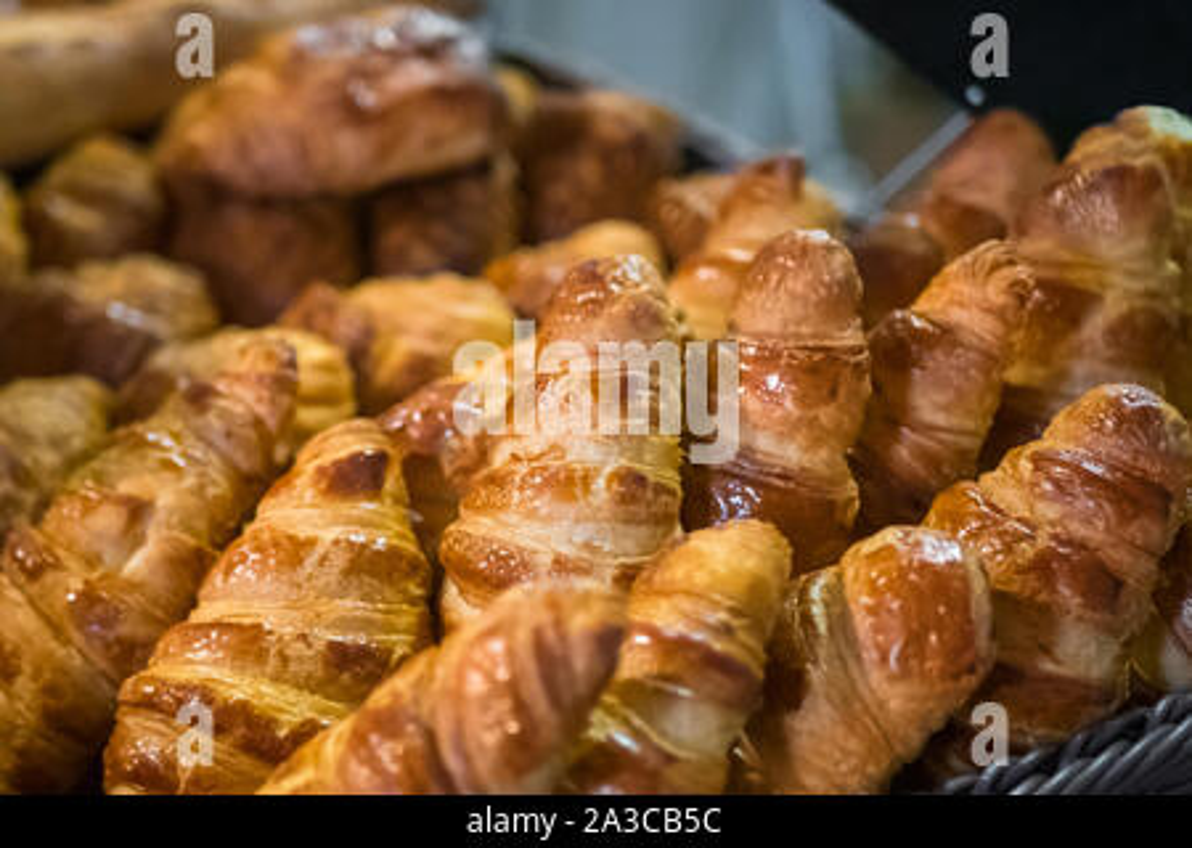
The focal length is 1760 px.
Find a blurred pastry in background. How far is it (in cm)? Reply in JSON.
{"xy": [403, 329], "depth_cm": 62.4}
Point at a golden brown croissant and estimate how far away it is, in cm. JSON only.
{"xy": [284, 624], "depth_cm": 45.5}
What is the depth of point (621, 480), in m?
0.44
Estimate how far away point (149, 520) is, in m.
0.50
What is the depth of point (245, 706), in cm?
44.3
